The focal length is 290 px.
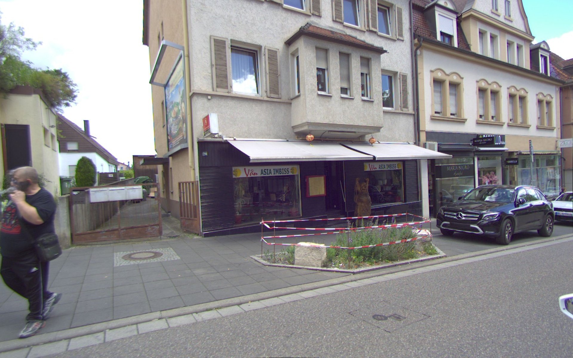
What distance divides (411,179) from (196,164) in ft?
31.0

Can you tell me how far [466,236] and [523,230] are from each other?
3.32m

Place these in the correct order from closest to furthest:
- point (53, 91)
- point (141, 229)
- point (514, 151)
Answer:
point (141, 229), point (53, 91), point (514, 151)

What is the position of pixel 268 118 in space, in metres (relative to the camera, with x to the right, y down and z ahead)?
(-0.65, -1.95, 9.50)

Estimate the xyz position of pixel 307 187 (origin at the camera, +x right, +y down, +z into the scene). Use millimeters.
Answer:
(657, 199, 10132)

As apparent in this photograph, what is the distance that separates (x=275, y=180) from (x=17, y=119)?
12275 mm

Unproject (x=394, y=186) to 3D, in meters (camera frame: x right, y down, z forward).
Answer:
(4.74, 0.25, 13.21)

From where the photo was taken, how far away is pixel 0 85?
12.5m

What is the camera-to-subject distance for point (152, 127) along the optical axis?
16.4 meters

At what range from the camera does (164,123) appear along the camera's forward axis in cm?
1230

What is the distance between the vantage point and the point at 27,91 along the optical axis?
13.8m

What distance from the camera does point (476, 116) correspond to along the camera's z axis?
16295 mm

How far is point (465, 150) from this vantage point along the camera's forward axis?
15779 mm

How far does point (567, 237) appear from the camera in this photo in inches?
363

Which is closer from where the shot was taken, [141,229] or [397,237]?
[397,237]

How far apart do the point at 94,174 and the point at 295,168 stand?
32481 mm

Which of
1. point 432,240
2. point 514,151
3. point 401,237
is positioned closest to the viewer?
point 401,237

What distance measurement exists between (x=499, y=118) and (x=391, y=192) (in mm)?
9810

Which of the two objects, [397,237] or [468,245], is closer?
[397,237]

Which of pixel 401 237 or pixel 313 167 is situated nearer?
pixel 401 237

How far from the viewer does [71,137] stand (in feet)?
111

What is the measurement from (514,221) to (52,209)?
34.9ft

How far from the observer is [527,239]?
8744 millimetres
